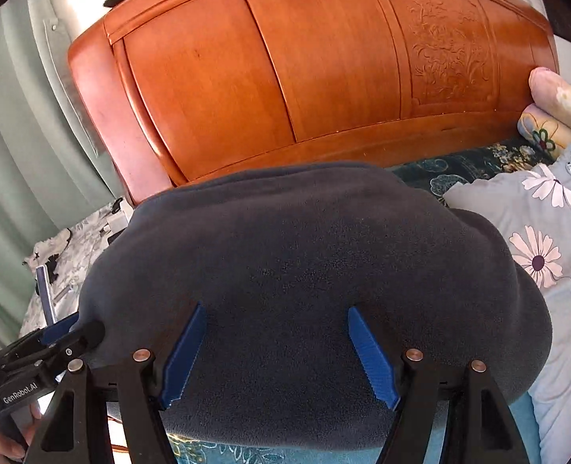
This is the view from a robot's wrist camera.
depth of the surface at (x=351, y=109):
44.4 centimeters.
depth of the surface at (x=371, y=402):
8.4 centimeters.
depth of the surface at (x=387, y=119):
45.9 centimeters.
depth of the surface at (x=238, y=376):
10.0 centimeters.
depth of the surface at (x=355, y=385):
9.0 centimeters.
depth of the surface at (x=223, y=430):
8.4 centimeters.
